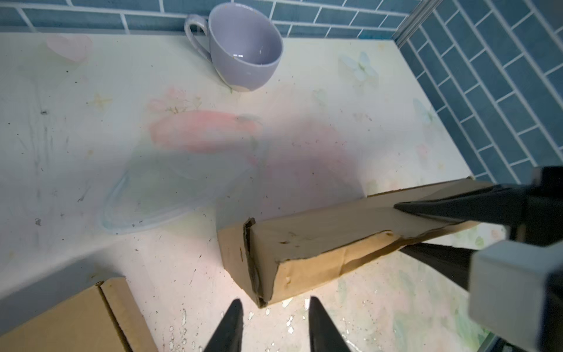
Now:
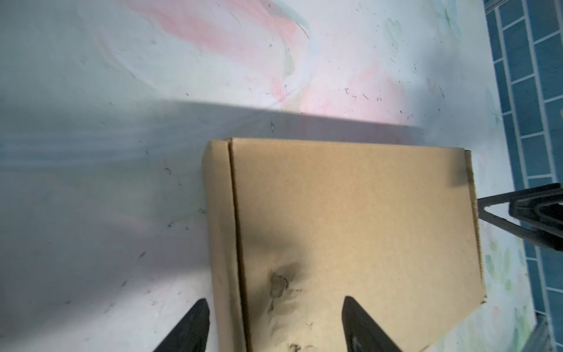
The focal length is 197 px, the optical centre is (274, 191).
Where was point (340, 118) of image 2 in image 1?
[292, 161]
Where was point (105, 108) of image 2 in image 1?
[174, 195]
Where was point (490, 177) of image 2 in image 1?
[433, 161]
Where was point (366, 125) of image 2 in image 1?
[311, 159]
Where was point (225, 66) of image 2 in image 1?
[221, 158]
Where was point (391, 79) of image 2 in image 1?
[323, 126]
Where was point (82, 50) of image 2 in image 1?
[162, 174]
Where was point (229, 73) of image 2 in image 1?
[224, 160]
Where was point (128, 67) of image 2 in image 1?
[180, 174]
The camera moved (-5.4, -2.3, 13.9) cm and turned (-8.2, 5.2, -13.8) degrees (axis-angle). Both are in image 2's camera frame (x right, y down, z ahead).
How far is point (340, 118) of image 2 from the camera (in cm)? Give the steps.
In image 1: (292, 161)
Lens distortion: small
With the camera's turn undone = (292, 161) rotated by (8.2, -5.2, 13.8) degrees = (285, 135)
Parallax in x = 285 − 340 = -55 px
Pixels from centre = 285 − 274 = 11 px
Depth = (focal length × move right − pixels from centre × move ahead) ÷ parallax = (197 × (-5.4) − 11 × 13.9) ÷ (-55) = (-1063.8 − 152.9) ÷ (-55) = -1216.7 ÷ (-55) = 22.1 cm
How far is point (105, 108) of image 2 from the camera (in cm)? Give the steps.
In image 1: (174, 195)
Lens distortion: small
With the camera's turn undone = (174, 195) rotated by (8.2, -5.2, 13.8) degrees = (154, 138)
Parallax in x = 154 − 105 = 49 px
Pixels from centre = 154 − 274 = -120 px
Depth = (focal length × move right − pixels from centre × move ahead) ÷ parallax = (197 × (-5.4) − (-120) × 13.9) ÷ 49 = (-1063.8 − (-1668)) ÷ 49 = 604.2 ÷ 49 = 12.3 cm
